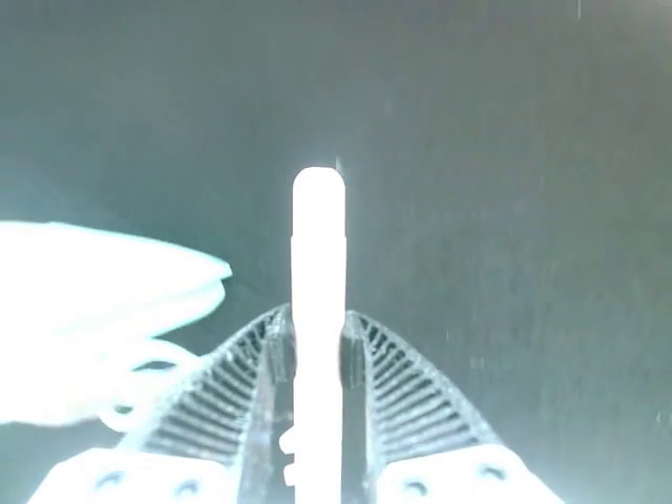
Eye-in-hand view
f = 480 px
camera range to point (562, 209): 0.28 m.
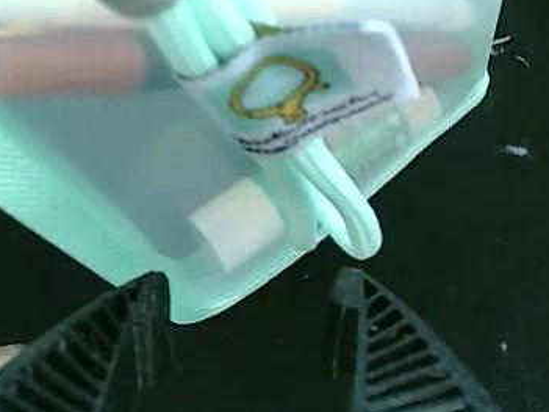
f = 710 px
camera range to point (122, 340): 0.11 m.
